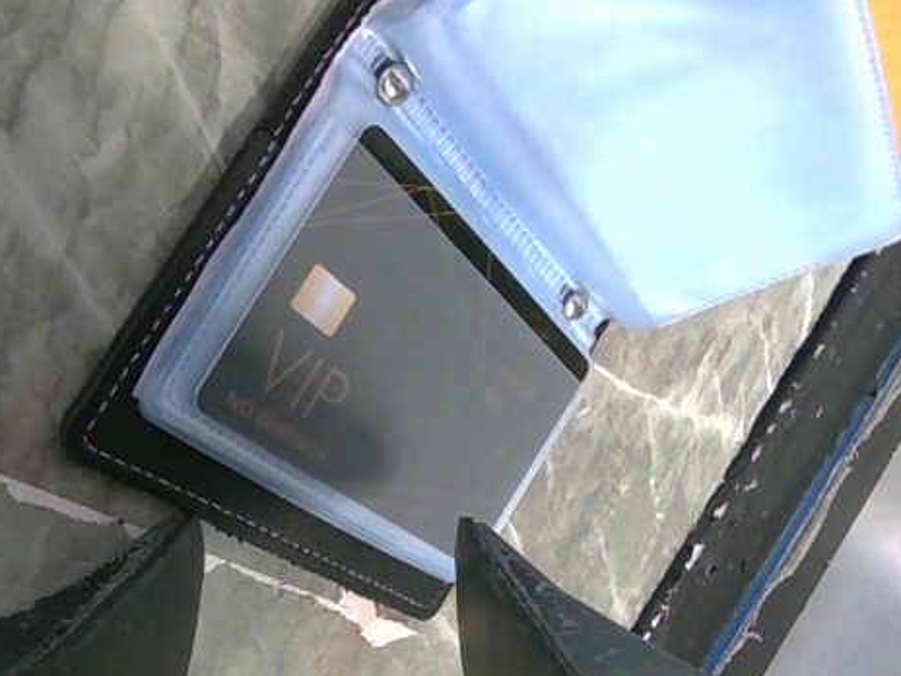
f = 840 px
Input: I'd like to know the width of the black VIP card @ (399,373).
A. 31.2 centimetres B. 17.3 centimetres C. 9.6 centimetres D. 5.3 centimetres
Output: D. 5.3 centimetres
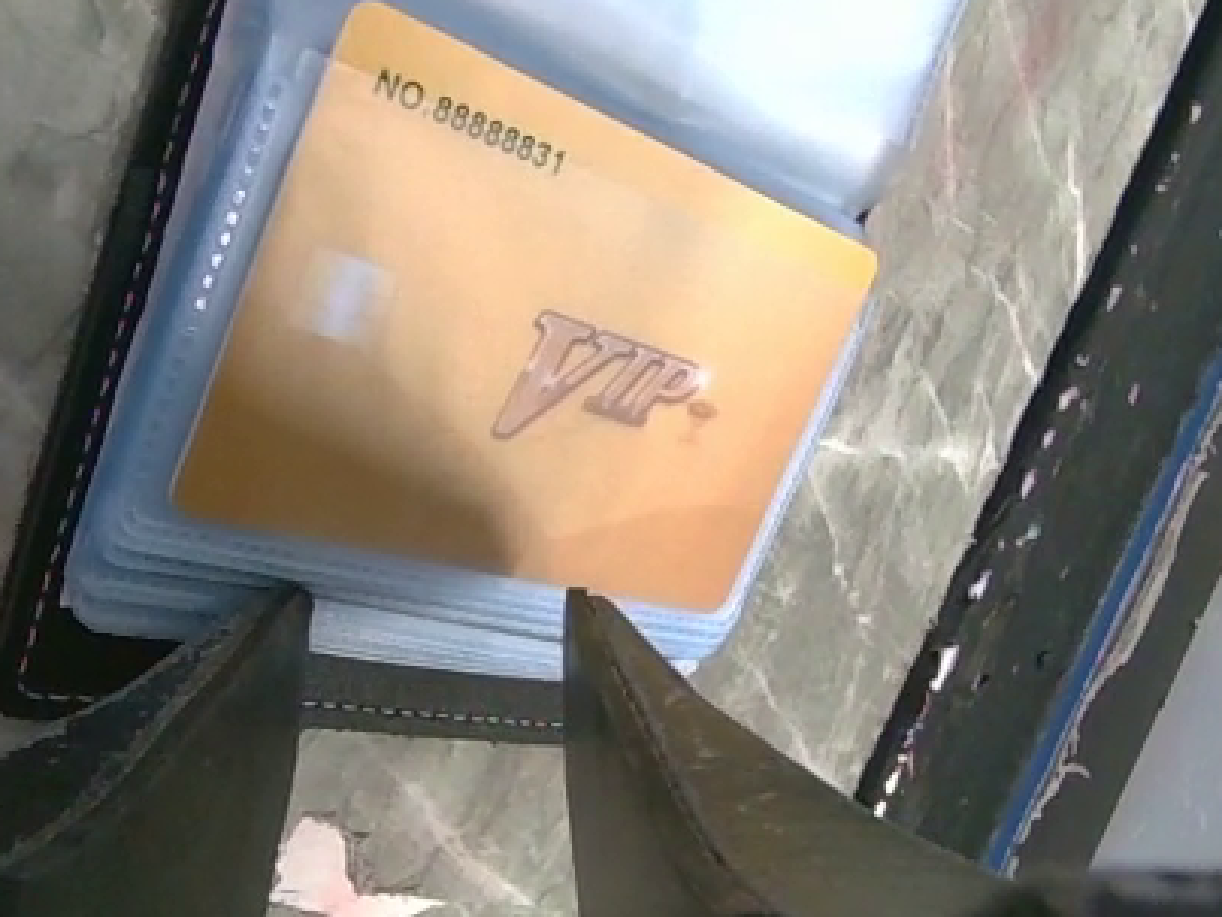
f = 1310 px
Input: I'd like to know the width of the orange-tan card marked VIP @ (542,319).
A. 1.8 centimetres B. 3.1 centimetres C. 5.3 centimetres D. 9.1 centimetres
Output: C. 5.3 centimetres
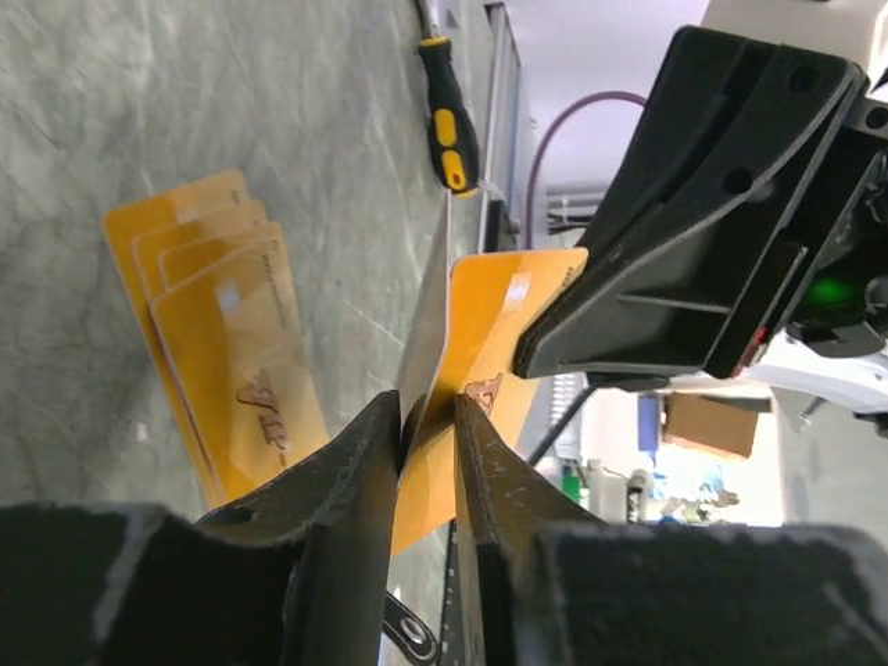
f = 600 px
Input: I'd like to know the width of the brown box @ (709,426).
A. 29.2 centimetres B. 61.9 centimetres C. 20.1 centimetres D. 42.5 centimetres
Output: C. 20.1 centimetres
